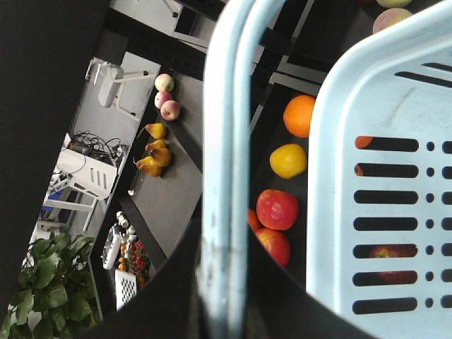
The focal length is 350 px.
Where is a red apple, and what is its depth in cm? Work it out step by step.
Position in the image: (277, 206)
Opposite edges: (256, 205), (298, 214)
Size in pixels = √((298 − 256)² + (214 − 205)²) = 43 px
Physical size ≈ 9.1 cm
Distance = focal length × physical size / size in pixels = 350 × 9.1 / 43 = 74.1 cm
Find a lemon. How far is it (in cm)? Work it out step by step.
Position in the image: (289, 158)
Opposite edges: (282, 146), (296, 175)
Size in pixels = √((296 − 282)² + (175 − 146)²) = 32 px
Physical size ≈ 7.2 cm
Distance = focal length × physical size / size in pixels = 350 × 7.2 / 32 = 78.8 cm
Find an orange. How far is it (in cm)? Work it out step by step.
Position in the image: (297, 116)
Opposite edges: (294, 135), (301, 95)
Size in pixels = √((301 − 294)² + (135 − 95)²) = 41 px
Physical size ≈ 9.0 cm
Distance = focal length × physical size / size in pixels = 350 × 9.0 / 41 = 76.8 cm
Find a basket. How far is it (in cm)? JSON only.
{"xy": [386, 91], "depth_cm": 21.9}
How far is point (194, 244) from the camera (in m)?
0.10
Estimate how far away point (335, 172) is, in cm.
21.9
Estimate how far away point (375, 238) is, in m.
0.22
